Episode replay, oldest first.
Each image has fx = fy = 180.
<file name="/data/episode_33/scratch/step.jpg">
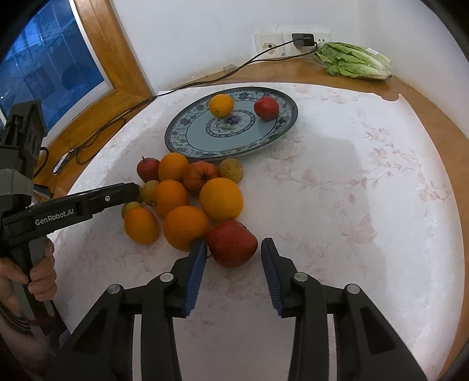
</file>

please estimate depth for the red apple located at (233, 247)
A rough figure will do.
about 105 mm
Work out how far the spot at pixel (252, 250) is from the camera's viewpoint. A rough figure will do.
about 107 mm
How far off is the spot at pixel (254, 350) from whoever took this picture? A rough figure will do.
about 87 mm
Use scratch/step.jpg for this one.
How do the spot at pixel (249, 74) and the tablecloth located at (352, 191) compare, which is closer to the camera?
the tablecloth located at (352, 191)
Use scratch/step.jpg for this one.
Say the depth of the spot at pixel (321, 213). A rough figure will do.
about 133 mm
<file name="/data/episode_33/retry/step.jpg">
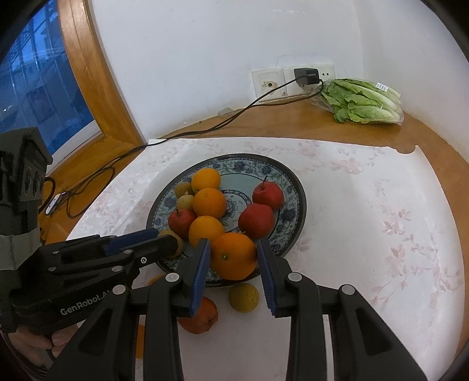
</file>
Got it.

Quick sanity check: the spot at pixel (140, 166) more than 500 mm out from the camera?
no
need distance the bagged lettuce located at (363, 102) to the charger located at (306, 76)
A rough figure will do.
about 153 mm
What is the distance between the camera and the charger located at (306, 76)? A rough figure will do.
about 338 mm
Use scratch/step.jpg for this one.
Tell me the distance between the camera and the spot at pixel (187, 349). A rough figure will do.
about 93 mm
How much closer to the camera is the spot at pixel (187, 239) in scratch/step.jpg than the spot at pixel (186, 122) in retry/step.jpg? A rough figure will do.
324 mm
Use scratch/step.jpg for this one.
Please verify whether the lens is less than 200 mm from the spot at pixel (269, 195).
yes
